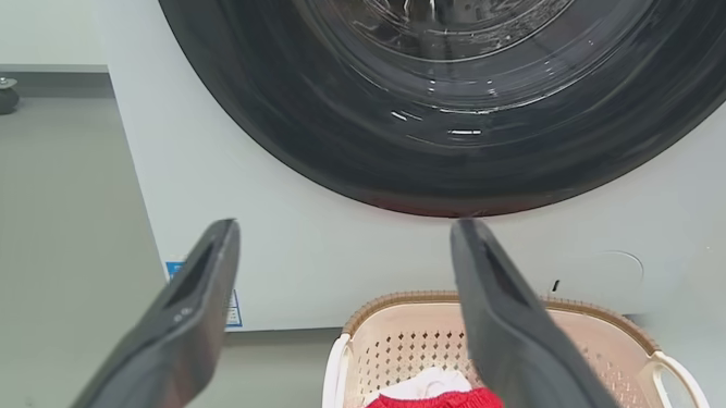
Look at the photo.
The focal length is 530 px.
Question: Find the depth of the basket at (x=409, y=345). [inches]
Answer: 21.2 inches

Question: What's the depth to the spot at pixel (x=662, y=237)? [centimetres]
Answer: 57.6 centimetres

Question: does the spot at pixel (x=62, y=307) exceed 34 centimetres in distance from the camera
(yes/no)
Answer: yes

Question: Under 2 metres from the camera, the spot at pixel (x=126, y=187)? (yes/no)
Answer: yes

